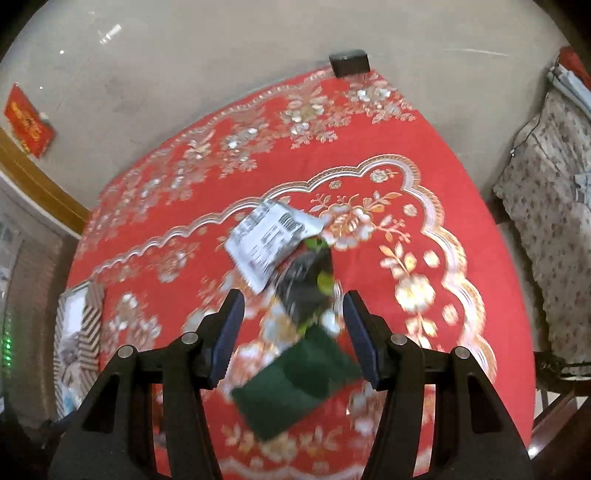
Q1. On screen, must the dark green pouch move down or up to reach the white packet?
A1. up

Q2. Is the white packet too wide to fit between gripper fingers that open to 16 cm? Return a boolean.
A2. false

